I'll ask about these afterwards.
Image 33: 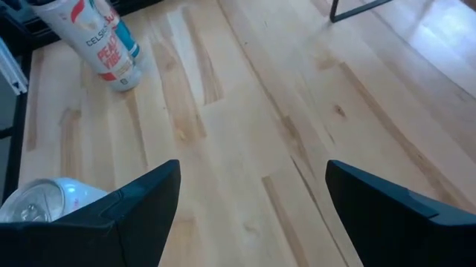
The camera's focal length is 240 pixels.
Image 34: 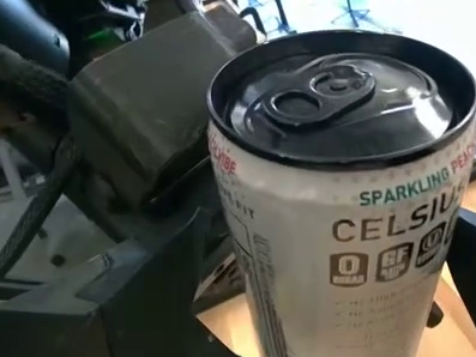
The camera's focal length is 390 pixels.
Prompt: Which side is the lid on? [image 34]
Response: right

